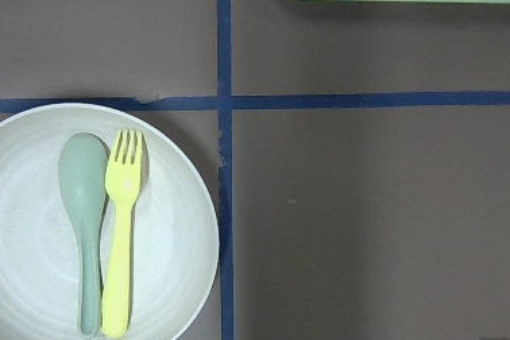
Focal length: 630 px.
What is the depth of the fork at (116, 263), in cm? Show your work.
True size ≈ 15.5 cm
Opposite edges: (111, 336), (126, 129)
Size in pixels = √((126 - 111)² + (336 - 129)²) = 208 px
Distance from the camera = focal length · true size / size in pixels = 630 · 15.5 / 208 = 46.9 cm
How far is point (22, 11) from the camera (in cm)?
43.4
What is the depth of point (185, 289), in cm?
47.1
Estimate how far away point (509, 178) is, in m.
0.47
